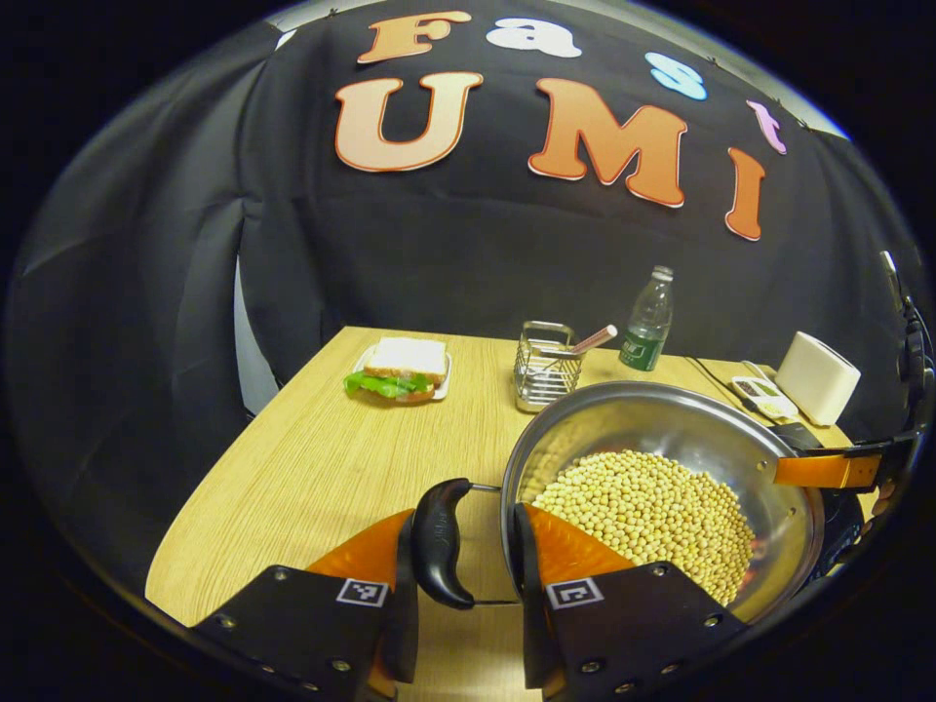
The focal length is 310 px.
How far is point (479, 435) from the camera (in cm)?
34.9
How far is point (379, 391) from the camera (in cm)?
36.0
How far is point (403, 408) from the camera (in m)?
0.38
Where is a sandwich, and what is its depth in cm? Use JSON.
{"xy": [402, 373], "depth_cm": 38.2}
